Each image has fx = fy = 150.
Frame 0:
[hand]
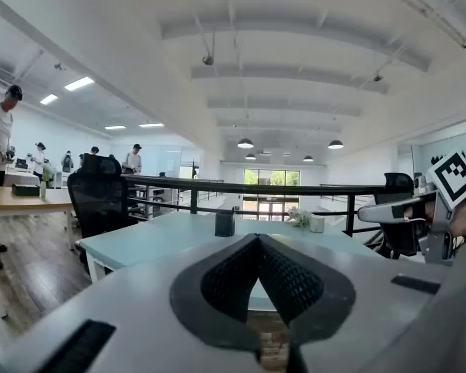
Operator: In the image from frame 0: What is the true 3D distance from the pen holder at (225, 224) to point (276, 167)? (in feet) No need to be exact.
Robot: Point (276, 167) lies at a distance from the pen holder at (225, 224) of about 20 feet.
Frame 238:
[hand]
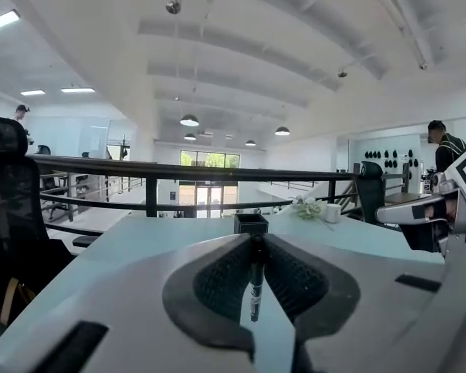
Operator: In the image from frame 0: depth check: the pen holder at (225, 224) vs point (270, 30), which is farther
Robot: For the pen holder at (225, 224) versus point (270, 30), the deeper object is point (270, 30).
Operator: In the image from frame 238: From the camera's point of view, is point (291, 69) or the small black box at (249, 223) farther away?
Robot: Of the small black box at (249, 223) and point (291, 69), the one farther from the camera is point (291, 69).
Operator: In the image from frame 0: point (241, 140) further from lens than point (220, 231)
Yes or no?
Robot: Yes.
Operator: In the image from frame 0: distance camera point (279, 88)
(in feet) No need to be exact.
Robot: Point (279, 88) sits 13 feet from the camera.
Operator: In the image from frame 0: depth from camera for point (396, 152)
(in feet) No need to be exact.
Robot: Point (396, 152) sits 10 feet from the camera.
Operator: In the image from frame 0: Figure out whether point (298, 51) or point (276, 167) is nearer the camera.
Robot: When point (276, 167) and point (298, 51) are compared by distance to the camera, the closer is point (298, 51).
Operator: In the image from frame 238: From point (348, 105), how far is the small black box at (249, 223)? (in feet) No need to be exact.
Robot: The direct distance between point (348, 105) and the small black box at (249, 223) works out to 18 feet.
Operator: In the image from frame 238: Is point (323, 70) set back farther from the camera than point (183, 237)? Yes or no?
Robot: Yes.
